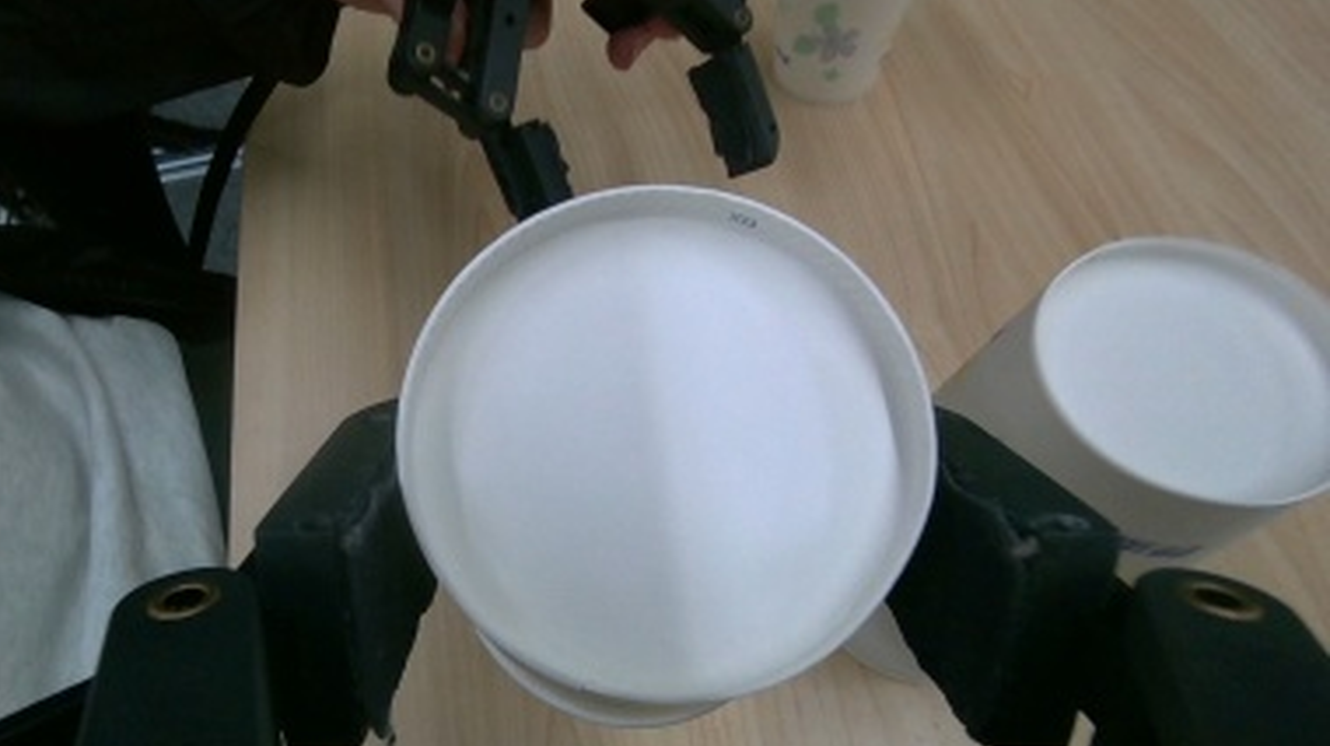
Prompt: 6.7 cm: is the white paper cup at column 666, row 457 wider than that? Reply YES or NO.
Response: NO.

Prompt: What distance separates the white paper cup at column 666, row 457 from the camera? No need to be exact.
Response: ~8 cm.

